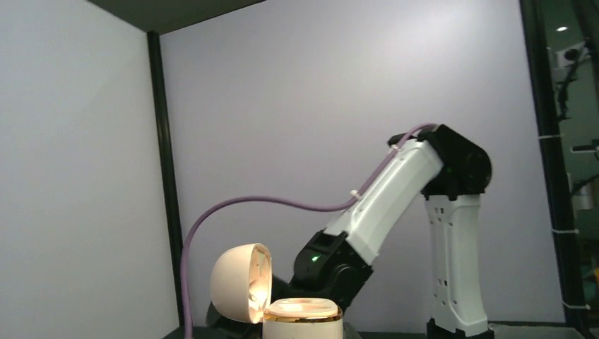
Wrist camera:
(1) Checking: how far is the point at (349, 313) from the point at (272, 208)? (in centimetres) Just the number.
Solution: 34.9
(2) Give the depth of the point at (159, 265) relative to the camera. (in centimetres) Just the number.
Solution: 90.8
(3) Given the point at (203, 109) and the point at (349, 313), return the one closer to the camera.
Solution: point at (349, 313)
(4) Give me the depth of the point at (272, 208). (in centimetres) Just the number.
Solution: 88.1
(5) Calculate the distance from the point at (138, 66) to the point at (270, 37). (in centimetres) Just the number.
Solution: 42.4
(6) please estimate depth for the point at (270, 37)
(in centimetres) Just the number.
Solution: 88.5
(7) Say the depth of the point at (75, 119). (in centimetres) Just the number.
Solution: 72.7
